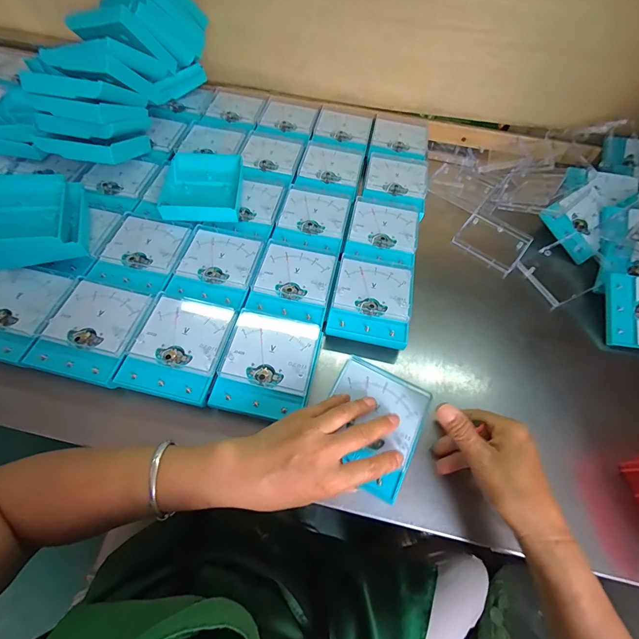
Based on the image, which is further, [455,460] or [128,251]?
[128,251]

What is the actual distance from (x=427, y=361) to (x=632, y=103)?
596 millimetres

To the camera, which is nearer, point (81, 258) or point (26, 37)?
point (81, 258)

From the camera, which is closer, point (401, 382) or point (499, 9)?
point (401, 382)

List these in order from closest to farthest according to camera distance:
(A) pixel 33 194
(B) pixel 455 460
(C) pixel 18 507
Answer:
1. (C) pixel 18 507
2. (B) pixel 455 460
3. (A) pixel 33 194

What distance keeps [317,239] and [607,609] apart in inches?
17.15

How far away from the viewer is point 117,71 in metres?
0.44

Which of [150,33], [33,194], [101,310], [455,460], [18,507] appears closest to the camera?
[18,507]

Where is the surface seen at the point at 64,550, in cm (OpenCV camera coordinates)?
(-36.3, 32.8, 45.8)

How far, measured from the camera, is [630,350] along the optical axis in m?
0.42

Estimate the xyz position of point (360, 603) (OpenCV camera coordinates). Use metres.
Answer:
(0.059, 0.408, 0.464)

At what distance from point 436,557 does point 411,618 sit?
115mm

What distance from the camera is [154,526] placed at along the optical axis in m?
0.47

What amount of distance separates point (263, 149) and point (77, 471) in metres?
0.50

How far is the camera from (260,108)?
1.925ft

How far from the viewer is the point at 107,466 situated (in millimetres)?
262

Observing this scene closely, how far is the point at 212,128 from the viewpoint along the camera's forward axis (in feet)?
1.85

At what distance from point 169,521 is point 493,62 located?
0.89 m

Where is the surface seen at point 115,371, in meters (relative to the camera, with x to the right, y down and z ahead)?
(-0.218, 0.055, 0.344)

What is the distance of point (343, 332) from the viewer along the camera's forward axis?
38.8 cm

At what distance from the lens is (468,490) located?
35.2 cm

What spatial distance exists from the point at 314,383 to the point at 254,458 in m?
0.13

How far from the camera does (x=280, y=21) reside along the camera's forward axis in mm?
544
